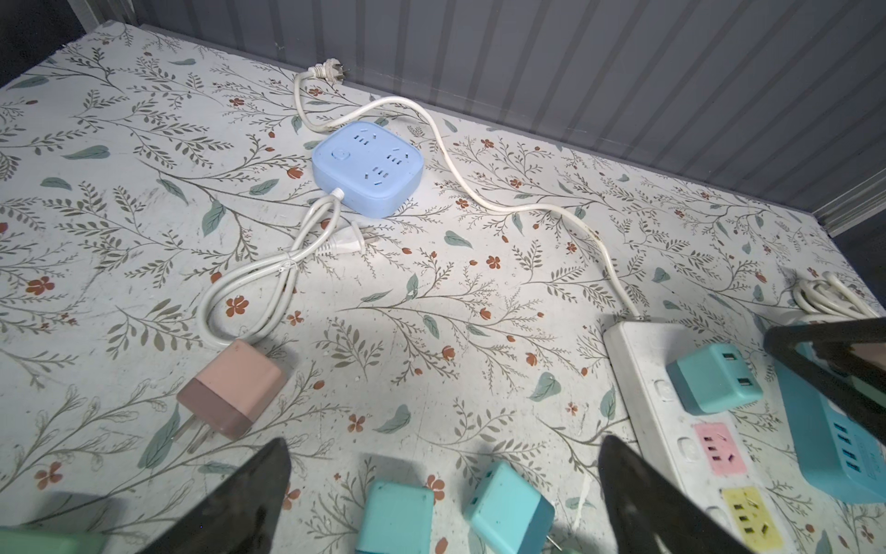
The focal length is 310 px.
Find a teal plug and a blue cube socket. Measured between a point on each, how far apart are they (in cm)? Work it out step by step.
Teal plug: at (712, 377), depth ≈ 23.5 cm
Blue cube socket: at (364, 162), depth ≈ 32.0 cm
Gap in the image plane ≈ 33.7 cm
Depth gap = 32.0 - 23.5 = 8.5 cm
Distance = √(gap in the image plane² + depth gap²) = √(33.7² + 8.5²) = 34.8 cm
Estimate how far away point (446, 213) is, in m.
0.352
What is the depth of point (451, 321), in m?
0.284
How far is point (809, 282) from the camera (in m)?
0.415
